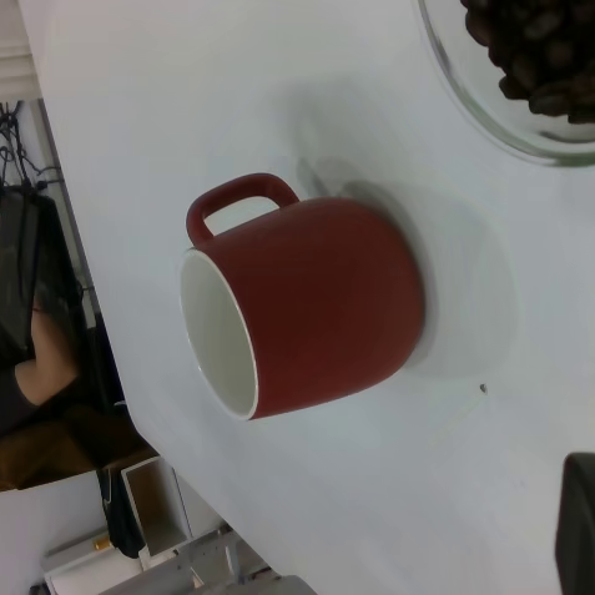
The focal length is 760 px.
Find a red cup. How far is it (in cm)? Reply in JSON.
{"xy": [302, 298], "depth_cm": 30.6}
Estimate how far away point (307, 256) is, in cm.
31.4
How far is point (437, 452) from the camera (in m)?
0.376
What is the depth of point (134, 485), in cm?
331.8
